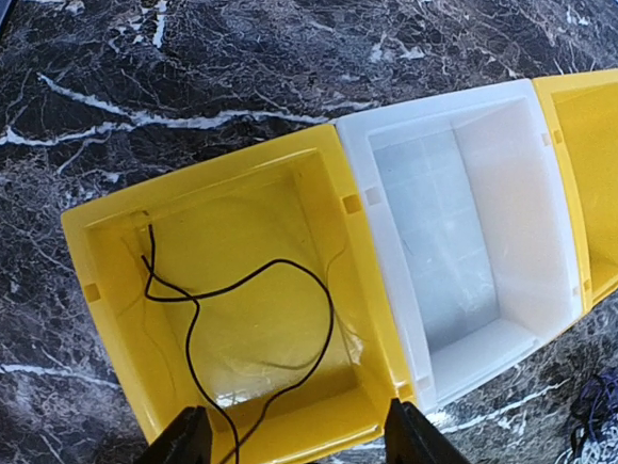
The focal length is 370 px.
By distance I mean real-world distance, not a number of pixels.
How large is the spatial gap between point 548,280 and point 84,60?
0.327 m

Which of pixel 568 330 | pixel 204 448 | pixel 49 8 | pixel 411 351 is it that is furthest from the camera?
pixel 568 330

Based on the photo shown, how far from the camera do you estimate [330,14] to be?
0.731ft

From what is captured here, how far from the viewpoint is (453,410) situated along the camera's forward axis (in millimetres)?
250

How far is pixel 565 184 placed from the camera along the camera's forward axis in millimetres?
169

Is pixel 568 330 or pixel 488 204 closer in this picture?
pixel 488 204

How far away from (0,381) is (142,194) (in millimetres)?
210

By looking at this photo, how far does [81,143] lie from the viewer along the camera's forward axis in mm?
195

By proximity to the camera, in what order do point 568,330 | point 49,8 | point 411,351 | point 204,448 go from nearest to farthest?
point 204,448 < point 411,351 < point 49,8 < point 568,330

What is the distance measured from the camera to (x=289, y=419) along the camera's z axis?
213 mm

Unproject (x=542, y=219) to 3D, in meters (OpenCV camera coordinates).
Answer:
(0.135, -0.007, 0.181)

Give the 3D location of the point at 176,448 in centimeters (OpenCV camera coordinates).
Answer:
(-2.9, 4.8, 6.7)

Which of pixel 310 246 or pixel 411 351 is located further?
pixel 310 246

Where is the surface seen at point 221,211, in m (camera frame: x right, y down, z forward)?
(-0.051, -0.012, 0.210)

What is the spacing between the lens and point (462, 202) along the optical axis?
0.790 feet

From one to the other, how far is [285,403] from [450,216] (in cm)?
16.7

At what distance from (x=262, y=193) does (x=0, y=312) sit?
0.203 m

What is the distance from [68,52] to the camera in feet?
0.623

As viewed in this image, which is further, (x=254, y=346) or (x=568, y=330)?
(x=568, y=330)

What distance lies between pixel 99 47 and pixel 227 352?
0.217 metres

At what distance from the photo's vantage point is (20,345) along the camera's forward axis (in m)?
0.189

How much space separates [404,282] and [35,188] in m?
0.226

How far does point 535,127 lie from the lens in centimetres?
16.6
